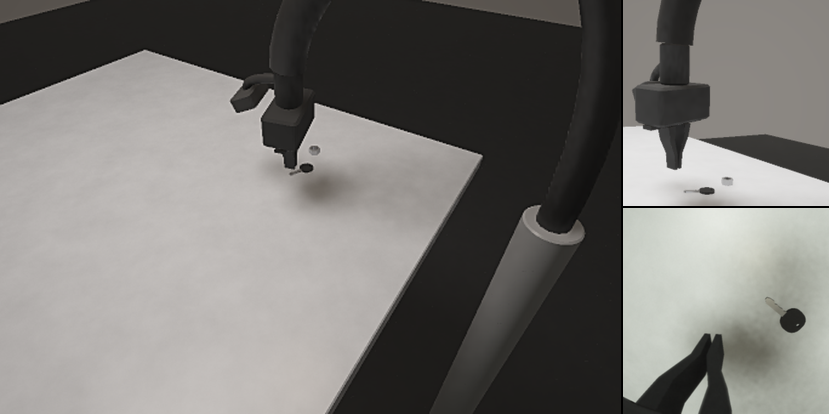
Measured from the camera, pixel (772, 280) is six inches away.
From the viewpoint of this photo, the key located at (788, 317) is six inches away.
From the viewpoint of this photo, pixel (654, 306) is seven inches away.
